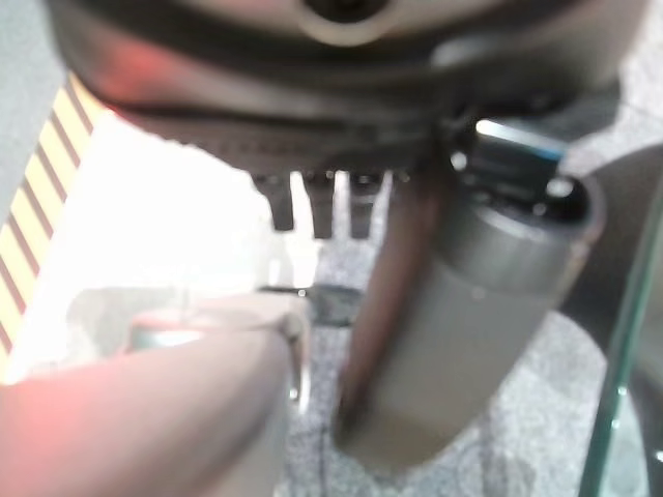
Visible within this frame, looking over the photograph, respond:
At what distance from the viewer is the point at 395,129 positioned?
0.178 ft

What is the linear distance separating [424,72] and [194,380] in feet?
0.35

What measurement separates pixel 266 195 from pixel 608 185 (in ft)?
0.88

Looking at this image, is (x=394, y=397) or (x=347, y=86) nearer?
(x=347, y=86)

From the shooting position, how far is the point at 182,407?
0.09 m

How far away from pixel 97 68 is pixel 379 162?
0.162 feet

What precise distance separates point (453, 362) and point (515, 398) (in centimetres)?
54.7

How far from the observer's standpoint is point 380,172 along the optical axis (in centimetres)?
6.8

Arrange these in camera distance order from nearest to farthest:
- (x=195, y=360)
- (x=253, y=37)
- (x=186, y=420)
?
(x=253, y=37)
(x=186, y=420)
(x=195, y=360)

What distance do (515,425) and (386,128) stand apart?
0.59m

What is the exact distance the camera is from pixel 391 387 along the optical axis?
2.76 inches

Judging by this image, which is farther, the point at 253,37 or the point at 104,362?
the point at 104,362

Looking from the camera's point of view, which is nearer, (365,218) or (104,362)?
(104,362)

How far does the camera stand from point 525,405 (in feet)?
1.65

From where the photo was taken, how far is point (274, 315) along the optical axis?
0.698 feet

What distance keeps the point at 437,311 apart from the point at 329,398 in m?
0.45

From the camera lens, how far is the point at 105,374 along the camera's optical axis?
0.289ft

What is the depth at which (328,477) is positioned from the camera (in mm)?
447

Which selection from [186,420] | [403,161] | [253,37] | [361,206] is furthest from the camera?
[361,206]

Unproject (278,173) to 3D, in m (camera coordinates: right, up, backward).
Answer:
(-0.016, 0.021, -0.074)

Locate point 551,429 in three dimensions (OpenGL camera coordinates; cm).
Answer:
(33.5, -27.3, -50.6)

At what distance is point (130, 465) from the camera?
64 millimetres

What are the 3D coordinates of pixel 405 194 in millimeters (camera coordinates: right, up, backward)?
(13, 14, -65)
